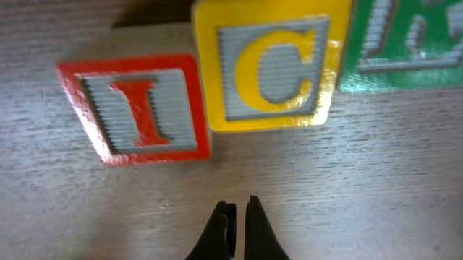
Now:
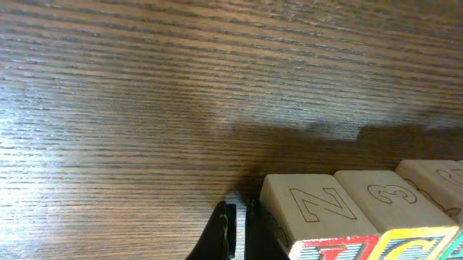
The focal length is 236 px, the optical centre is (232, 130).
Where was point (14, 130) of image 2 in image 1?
out of view
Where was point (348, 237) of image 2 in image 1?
moved
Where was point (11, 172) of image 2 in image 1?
out of view
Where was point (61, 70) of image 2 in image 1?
out of view
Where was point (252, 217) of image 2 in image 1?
on the gripper
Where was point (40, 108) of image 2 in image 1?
out of view
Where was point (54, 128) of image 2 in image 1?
out of view
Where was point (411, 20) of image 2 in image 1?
out of view
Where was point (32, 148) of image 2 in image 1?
out of view
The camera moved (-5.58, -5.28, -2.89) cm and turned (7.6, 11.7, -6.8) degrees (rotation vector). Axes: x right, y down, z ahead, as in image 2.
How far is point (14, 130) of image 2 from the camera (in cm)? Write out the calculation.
In image 1: out of view, so can't triangulate
Depth by eye: about 7.0 cm
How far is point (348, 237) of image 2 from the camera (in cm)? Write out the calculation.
In image 1: it moved, so can't triangulate
Depth by eye: about 7.0 cm
